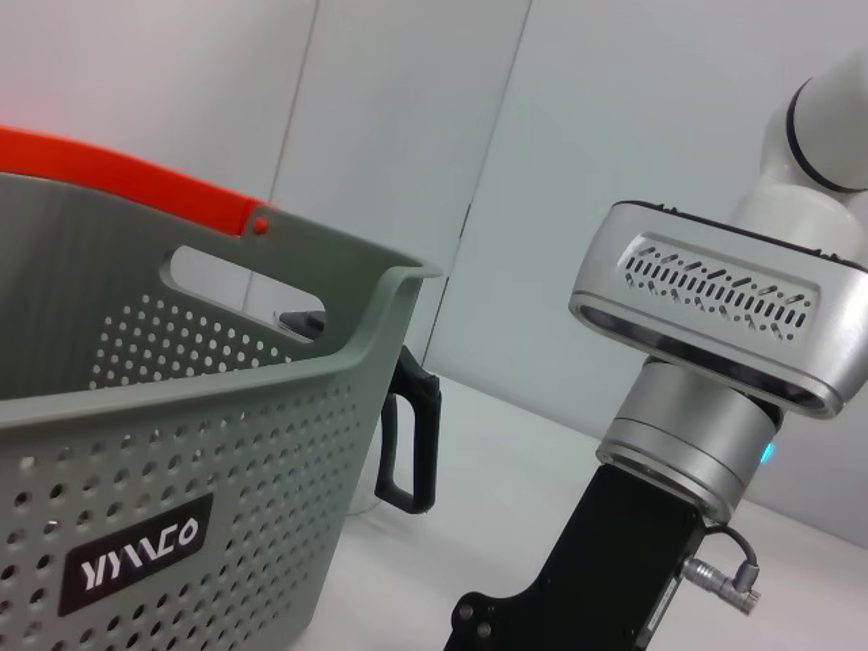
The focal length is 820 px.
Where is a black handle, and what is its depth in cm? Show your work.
Location: (414, 385)
Edges: (403, 510), (416, 361)
Apparent size = √((416 − 403)² + (510 − 361)²) = 150 px
Physical size ≈ 9.8 cm
Depth = focal length × physical size / apparent size = 820 × 9.8 / 150 = 53.6 cm
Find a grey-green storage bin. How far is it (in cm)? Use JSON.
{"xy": [176, 491], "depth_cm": 25.6}
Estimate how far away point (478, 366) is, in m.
0.974
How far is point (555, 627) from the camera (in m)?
0.313
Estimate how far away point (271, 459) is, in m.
0.300
